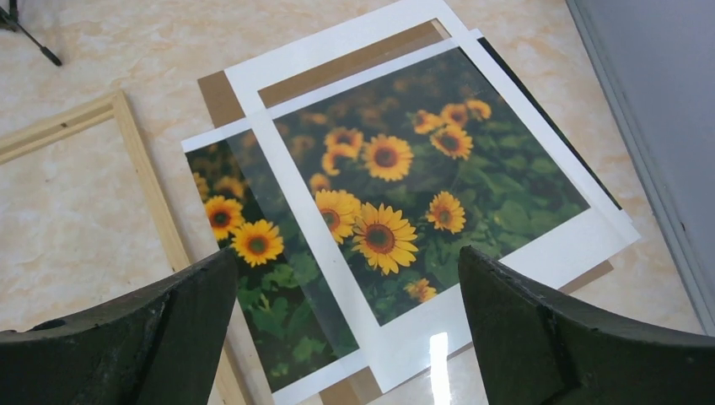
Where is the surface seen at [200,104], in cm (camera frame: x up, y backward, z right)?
(12.0, -43.1, -18.8)

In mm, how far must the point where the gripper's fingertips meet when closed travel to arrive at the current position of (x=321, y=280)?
214

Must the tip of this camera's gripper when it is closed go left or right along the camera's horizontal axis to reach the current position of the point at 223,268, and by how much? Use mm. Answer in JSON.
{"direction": "left", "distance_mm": 44}

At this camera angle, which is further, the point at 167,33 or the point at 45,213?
the point at 167,33

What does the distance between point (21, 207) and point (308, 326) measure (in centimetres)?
33.4

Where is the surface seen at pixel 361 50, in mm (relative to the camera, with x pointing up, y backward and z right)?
(196, -462, 4)

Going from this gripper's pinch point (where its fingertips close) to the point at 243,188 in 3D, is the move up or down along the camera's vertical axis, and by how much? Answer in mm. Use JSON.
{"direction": "up", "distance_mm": 38}

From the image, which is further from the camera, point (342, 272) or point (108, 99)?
point (108, 99)

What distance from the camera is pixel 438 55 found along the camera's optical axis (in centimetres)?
45.9

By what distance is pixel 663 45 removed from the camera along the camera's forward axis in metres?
0.42

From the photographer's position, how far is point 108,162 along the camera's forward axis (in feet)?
1.32

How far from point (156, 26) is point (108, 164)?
20.8 centimetres

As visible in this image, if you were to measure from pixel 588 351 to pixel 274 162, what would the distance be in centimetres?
36.8

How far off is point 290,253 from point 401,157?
0.520 ft

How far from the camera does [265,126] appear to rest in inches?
16.49

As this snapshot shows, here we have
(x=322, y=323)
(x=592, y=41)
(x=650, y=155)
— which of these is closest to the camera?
(x=322, y=323)

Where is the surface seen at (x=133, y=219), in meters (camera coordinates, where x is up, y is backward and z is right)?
(-0.016, -0.378, -0.235)

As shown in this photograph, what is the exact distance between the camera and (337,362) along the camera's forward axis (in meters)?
0.33

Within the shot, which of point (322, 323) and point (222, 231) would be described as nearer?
point (322, 323)

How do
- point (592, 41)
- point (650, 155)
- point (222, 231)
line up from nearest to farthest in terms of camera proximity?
point (222, 231) → point (650, 155) → point (592, 41)

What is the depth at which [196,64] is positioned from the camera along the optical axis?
0.45 m

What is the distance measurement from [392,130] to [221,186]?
0.652 feet

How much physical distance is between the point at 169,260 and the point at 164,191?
78 mm

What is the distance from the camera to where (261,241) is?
368 mm

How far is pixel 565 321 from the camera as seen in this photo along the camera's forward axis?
7.6 cm

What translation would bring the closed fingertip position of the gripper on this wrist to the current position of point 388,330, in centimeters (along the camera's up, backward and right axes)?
(-9.6, -18.8, 3.2)

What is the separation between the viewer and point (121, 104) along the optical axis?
16.32 inches
